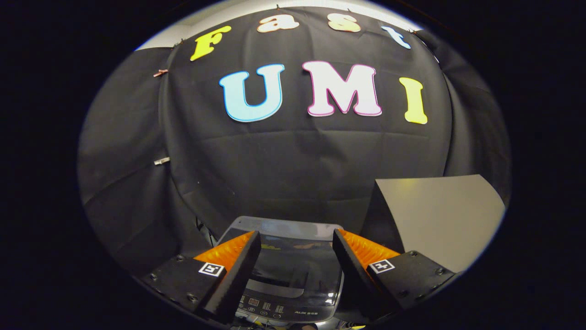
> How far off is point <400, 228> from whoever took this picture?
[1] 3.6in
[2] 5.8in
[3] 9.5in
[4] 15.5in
2
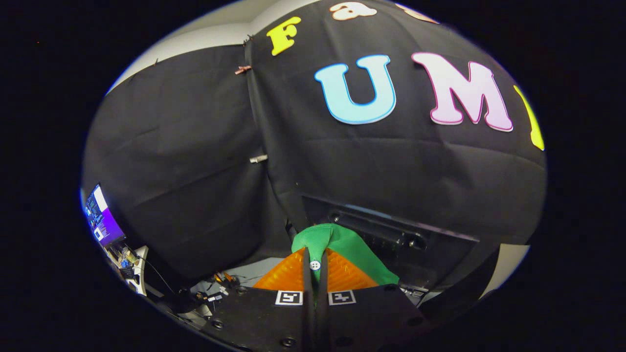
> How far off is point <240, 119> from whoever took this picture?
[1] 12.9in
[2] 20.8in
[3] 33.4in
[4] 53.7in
3
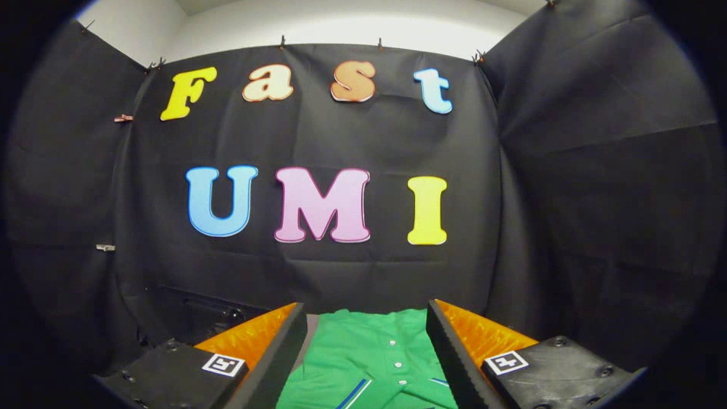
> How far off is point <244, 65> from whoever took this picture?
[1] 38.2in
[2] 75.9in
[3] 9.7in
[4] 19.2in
1
